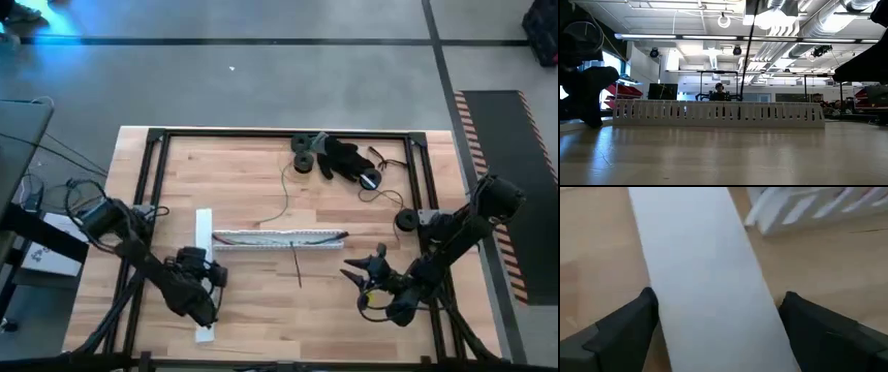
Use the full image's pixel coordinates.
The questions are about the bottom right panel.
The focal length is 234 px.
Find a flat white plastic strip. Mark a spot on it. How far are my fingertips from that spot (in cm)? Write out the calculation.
Where the fingertips would meet: at (715, 304), depth ≈ 11.0 cm
Flat white plastic strip: at (700, 268), depth ≈ 10.9 cm
Forward = object depth - fingertip depth = 10.9 - 11.0 = -0.1 cm
Right of the fingertips ≈ -0.7 cm
Down from the fingertips ≈ -1.6 cm
Distance = √(forward² + right² + down²) = √((-0.1)² + (-0.7)² + (-1.6)²) = 1.7 cm
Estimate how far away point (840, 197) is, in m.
0.101
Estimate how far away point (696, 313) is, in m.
0.103
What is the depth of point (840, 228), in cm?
11.8
